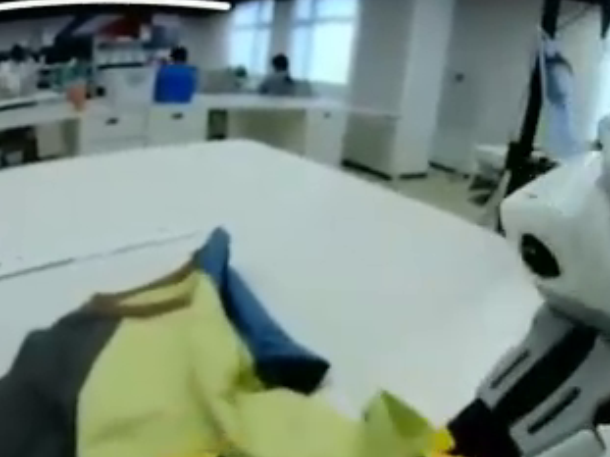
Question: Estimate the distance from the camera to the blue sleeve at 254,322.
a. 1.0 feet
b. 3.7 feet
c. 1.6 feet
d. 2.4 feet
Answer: a. 1.0 feet

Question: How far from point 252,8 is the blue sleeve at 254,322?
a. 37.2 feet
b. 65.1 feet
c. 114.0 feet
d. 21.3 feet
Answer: d. 21.3 feet

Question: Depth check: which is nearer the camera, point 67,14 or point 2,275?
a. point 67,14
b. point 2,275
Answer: b. point 2,275

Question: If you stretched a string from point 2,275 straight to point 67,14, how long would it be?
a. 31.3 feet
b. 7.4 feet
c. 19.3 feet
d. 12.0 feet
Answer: c. 19.3 feet

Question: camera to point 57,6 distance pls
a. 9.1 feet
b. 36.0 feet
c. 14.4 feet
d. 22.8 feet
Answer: c. 14.4 feet

